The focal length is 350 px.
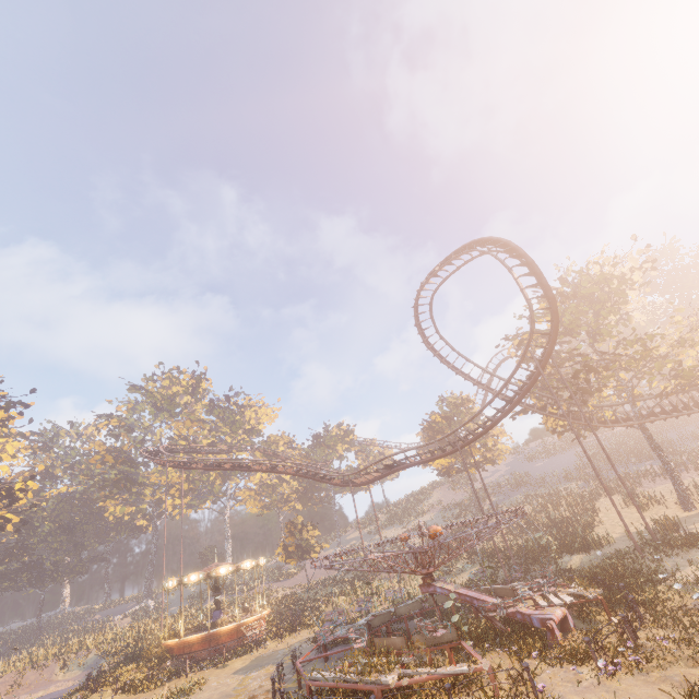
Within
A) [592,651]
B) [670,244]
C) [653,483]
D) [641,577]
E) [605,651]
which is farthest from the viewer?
[670,244]

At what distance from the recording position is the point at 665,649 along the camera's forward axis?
9.16m

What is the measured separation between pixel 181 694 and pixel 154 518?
2192 inches

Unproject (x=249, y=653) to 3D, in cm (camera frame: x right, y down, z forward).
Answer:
(-623, 1897, 2180)

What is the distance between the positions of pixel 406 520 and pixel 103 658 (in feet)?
139

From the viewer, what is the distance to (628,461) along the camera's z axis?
44.6 metres

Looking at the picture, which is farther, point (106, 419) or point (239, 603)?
point (106, 419)

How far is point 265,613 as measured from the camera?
89.8 feet

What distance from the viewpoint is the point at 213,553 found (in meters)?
60.0

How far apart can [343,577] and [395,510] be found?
33.2 m

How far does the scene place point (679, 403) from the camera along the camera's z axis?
42.0 metres

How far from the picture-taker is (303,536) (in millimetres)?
42094

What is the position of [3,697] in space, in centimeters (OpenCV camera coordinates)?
(-2776, 2793, 2806)

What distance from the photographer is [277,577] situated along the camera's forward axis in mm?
48312

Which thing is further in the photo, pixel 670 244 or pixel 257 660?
pixel 670 244

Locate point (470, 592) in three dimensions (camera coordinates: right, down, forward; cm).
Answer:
(490, 987, 1420)

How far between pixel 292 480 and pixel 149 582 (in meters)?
27.9

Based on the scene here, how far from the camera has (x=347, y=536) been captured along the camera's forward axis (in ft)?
216

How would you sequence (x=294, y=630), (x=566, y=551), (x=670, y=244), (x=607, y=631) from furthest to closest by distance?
(x=670, y=244) → (x=294, y=630) → (x=566, y=551) → (x=607, y=631)

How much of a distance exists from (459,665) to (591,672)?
10.9 ft

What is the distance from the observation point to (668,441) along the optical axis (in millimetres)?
44250

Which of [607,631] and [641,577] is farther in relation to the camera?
[641,577]

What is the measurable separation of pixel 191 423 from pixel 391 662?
62.7 metres
